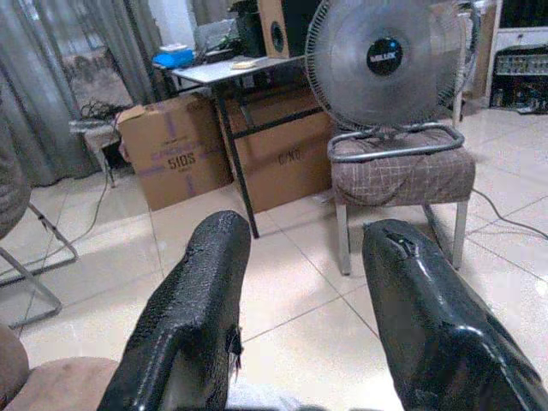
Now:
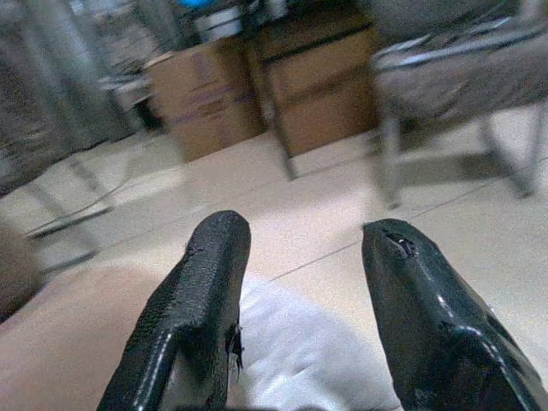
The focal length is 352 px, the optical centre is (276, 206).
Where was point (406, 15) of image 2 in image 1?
[356, 117]
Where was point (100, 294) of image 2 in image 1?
[82, 395]
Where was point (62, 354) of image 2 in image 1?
out of view
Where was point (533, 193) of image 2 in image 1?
[461, 268]
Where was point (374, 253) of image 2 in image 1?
on the gripper
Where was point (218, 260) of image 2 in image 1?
on the gripper
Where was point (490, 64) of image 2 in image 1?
[422, 167]
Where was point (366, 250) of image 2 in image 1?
on the gripper
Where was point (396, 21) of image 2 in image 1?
[348, 120]
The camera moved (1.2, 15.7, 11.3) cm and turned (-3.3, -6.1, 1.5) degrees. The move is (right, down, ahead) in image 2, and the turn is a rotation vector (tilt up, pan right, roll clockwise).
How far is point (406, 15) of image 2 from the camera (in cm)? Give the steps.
In image 1: (356, 117)
Lens distortion: small
Corrected for the turn = (356, 117) rotated by (3.3, 6.1, -1.5) degrees = (396, 89)
Shift in y = 89 - 15 = 74 px
Pixels from centre = 89 - 206 = -117 px
Depth = (focal length · move down - pixels from centre · move ahead) / shift = (352 · 15.7 - (-117) · 11.3) / 74 = (5526.4 - (-1322.1)) / 74 = 6848.5 / 74 = 92.5 cm
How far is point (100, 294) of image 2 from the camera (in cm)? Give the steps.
In image 1: (82, 395)
Lens distortion: small
Corrected for the turn = (82, 395) rotated by (3.3, 6.1, -1.5) degrees = (137, 365)
Shift in y = 365 - 294 = 71 px
Pixels from centre = 365 - 206 = 159 px
Depth = (focal length · move down - pixels from centre · move ahead) / shift = (352 · 15.7 - 159 · 11.3) / 71 = (5526.4 - 1796.7) / 71 = 3729.7 / 71 = 52.5 cm
